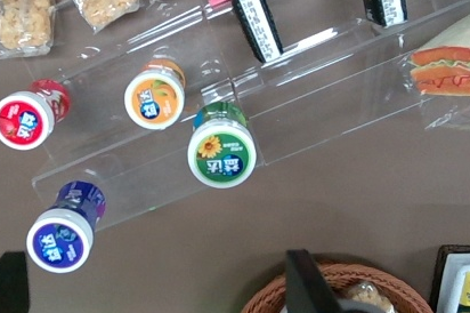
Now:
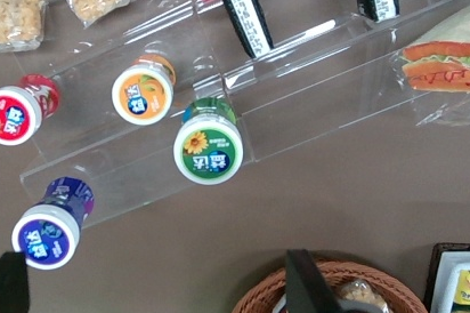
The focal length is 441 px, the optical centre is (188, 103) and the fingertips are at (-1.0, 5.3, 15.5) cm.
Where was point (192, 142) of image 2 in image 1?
[206, 146]
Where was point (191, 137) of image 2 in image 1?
[204, 141]
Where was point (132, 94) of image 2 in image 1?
[145, 98]
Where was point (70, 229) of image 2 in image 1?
[84, 232]
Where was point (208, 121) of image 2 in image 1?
[221, 126]
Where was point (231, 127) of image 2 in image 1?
[244, 131]
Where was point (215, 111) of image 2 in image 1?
[226, 115]
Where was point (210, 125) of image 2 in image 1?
[223, 129]
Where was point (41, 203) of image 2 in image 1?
[55, 207]
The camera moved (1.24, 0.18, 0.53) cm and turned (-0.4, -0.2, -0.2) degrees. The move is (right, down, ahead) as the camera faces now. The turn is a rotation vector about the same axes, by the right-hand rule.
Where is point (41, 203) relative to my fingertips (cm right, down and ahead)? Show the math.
Match in image 1: (55, 207)
Lens distortion: small
With the camera's turn undone = (55, 207) rotated by (0.4, 0.2, 0.2) degrees = (57, 203)
Disparity in x = 57 - 41 = 16 px
Pixels from centre = 57 - 188 = -131 px
Depth = (focal length * move right - pixels from centre * move ahead) / disparity = (441 * 1.24 - (-131) * 0.53) / 16 = (546.84 - (-69.43)) / 16 = 616.27 / 16 = 38.5 cm
Right of the camera = (x - centre x) * depth / focal length = (41 - 188) * 38.5 / 441 = -12.8 cm
Down from the camera = (y - centre y) * depth / focal length = (203 - 103) * 38.5 / 441 = 8.7 cm
From the fingertips = (right, down, depth) - fingertips = (-12.8, 8.7, 38.5) - (-1.0, 5.3, 15.5) = (-11.8, 3.4, 23.0) cm
Between the fingers? no
